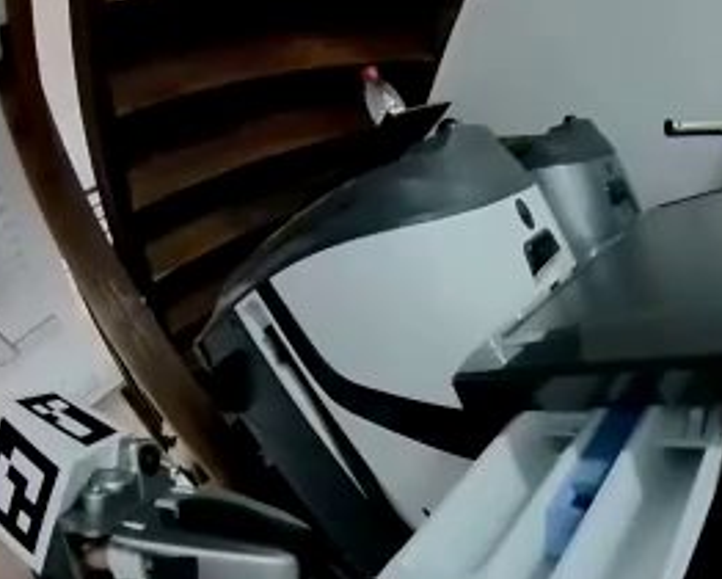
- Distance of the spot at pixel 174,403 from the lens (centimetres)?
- 147.7 centimetres
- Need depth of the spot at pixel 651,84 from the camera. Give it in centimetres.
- 122.8 centimetres
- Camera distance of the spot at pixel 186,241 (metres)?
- 1.576 metres
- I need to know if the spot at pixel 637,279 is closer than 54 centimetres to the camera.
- Yes
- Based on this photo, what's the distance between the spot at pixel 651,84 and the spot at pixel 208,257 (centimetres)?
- 166.2 centimetres
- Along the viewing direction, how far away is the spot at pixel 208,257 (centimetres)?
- 165.2 centimetres
